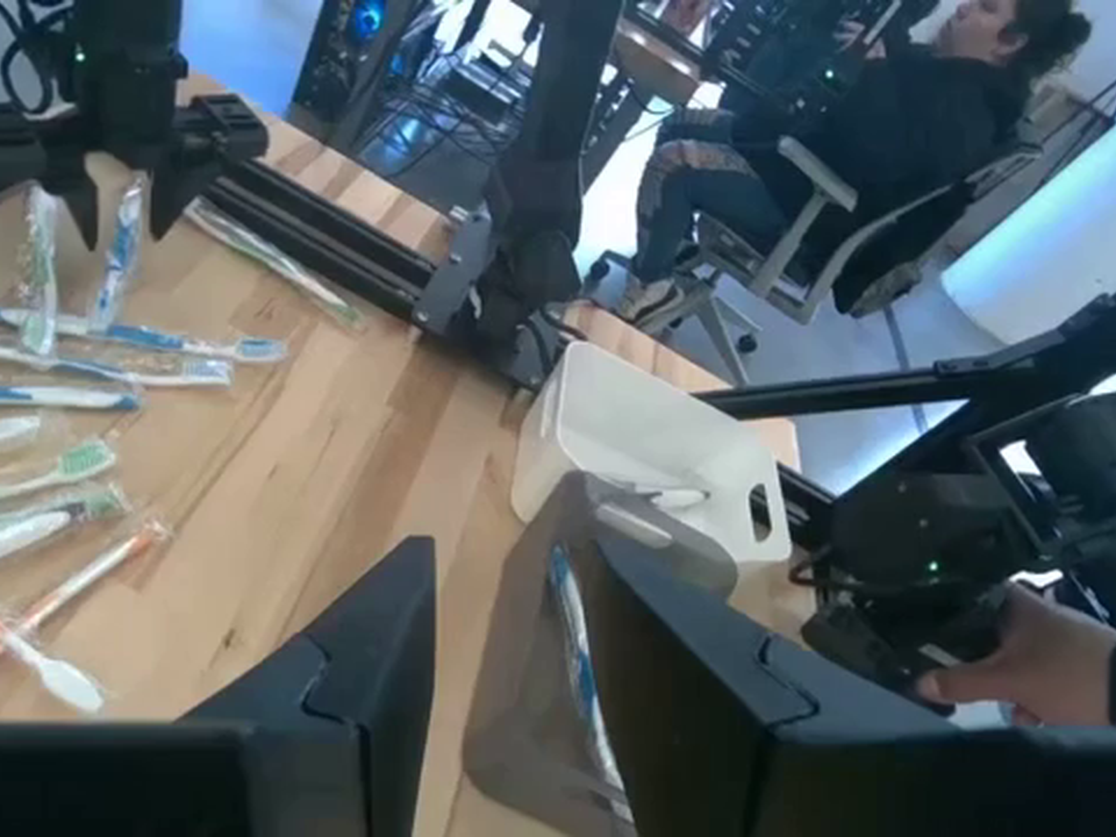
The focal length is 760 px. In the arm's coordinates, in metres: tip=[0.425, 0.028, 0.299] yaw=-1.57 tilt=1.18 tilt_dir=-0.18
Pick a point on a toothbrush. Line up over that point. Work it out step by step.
Toothbrush: at (68, 684)
Going straight down, the gripper lands: below the image
Offset right in the image ≈ -0.079 m
Offset up in the image ≈ 0.100 m
Image right, in the arm's axes = (cos(yaw), sin(yaw)) = (cos(-1.57), sin(-1.57)) = (0.001, -1.000)
Image up, in the arm's axes = (-sin(yaw), cos(yaw)) = (1.000, 0.001)
Move = offset right · image right + offset up · image up = -0.079 · (0.001, -1.000) + 0.100 · (1.000, 0.001) = (0.100, 0.079) m
New position = tip + move = (0.425, 0.028) + (0.100, 0.079) = (0.525, 0.107) m
Distance to move = √(0.100² + 0.079²) = 0.127 m
Lined up to begin with (within 0.02 m)? 0.127 ≥ 0.02, so no
